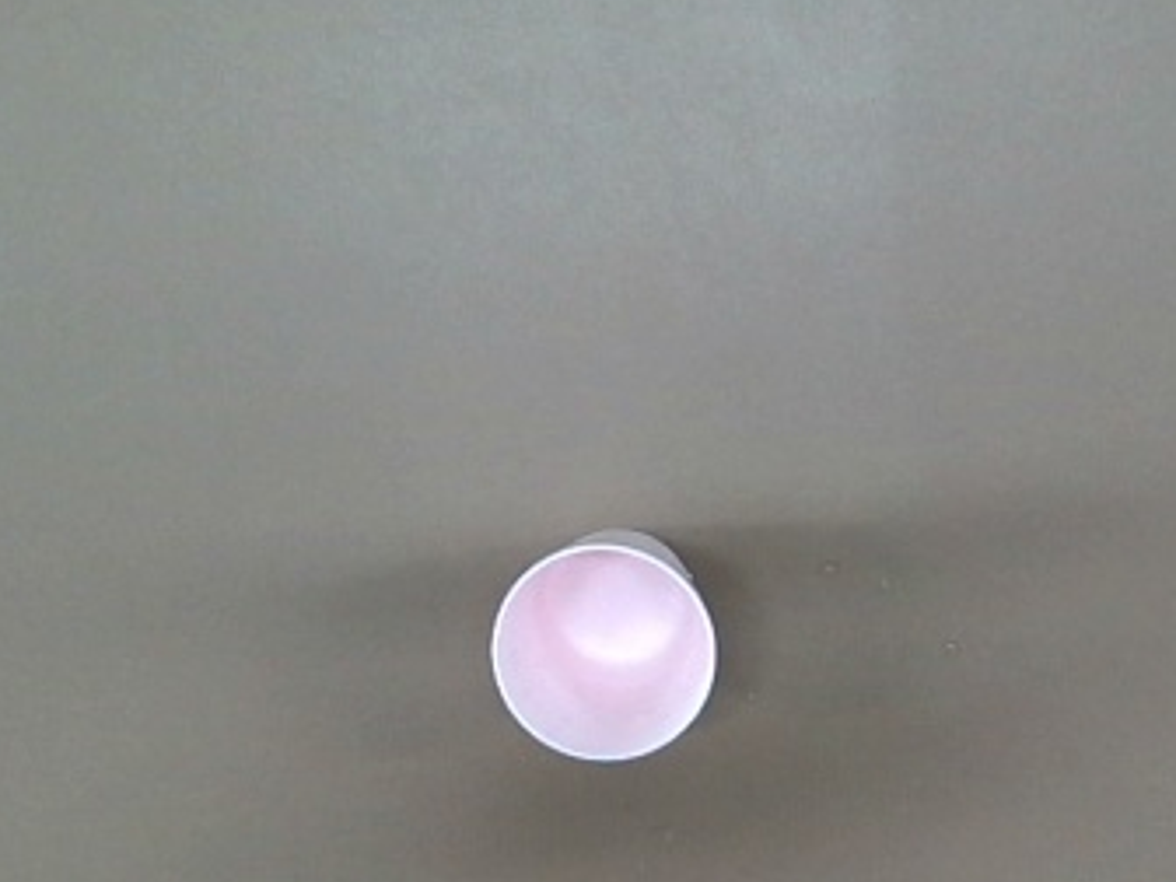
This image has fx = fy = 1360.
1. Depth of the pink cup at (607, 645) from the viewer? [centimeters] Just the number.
53.4
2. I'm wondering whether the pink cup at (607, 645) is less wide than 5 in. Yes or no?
Yes
